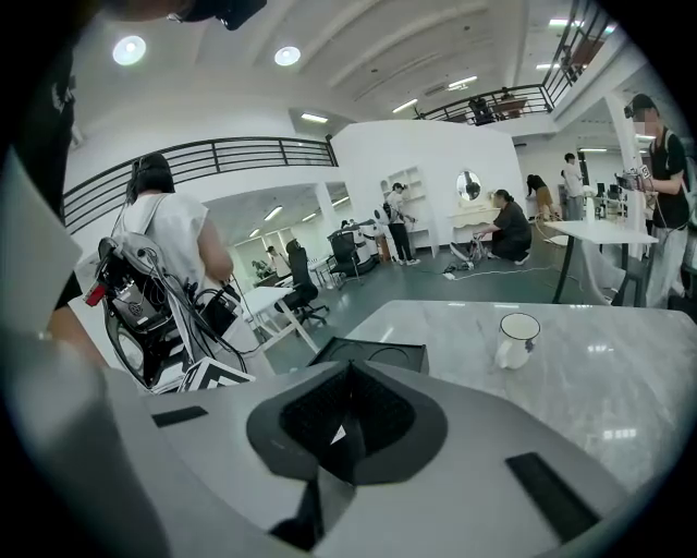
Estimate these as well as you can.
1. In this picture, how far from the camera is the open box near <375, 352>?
Approximately 0.4 m.
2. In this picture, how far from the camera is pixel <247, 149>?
Approximately 2.6 m.
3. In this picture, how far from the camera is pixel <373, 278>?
Approximately 3.1 m.
